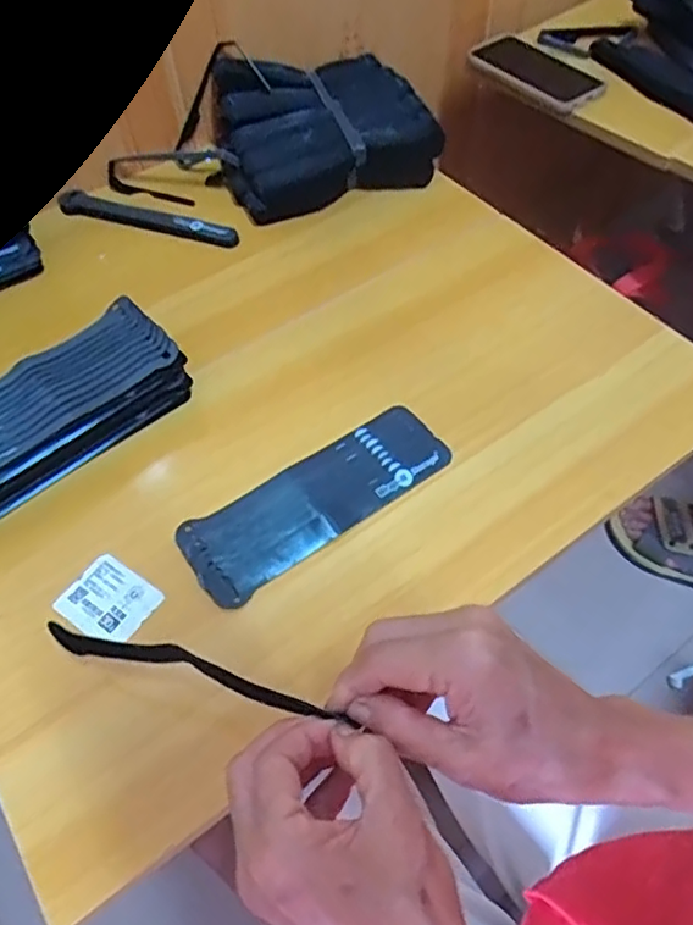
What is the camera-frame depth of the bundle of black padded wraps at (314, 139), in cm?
71.1
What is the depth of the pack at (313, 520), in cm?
49.0
